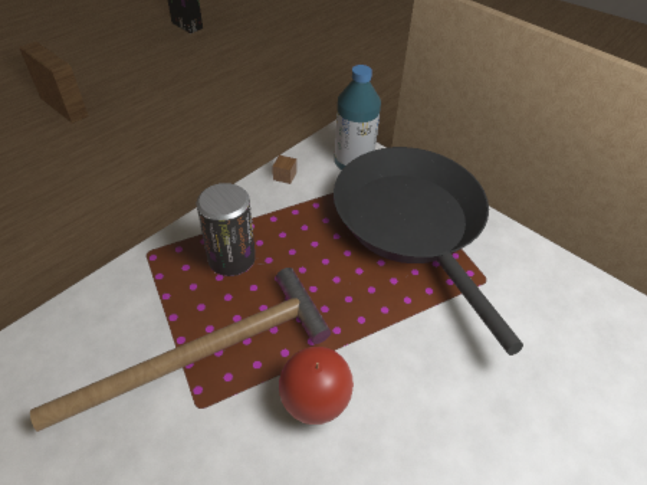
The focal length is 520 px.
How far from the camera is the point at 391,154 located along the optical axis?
86.7 cm

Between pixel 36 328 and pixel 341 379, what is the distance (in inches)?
15.51

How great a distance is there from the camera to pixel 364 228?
79.8 centimetres

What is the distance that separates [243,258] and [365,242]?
0.17 metres

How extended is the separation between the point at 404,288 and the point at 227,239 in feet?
0.83

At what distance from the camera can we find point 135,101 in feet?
6.93

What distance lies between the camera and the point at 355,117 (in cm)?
79.8

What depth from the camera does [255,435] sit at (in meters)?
0.60

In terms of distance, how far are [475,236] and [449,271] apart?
0.08 m

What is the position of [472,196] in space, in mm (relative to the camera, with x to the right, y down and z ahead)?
(239, -74, 817)

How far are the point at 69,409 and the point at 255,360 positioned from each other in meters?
0.20

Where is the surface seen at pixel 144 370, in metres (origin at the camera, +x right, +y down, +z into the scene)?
(-0.203, 0.145, 0.618)

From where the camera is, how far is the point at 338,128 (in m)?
0.84

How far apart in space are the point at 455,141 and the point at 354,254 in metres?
0.49

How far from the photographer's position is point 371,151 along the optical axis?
855 mm

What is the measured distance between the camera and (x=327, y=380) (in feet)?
1.84

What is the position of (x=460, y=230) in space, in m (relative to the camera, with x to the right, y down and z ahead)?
(0.215, -0.018, 0.800)

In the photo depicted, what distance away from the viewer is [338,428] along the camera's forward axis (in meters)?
0.60
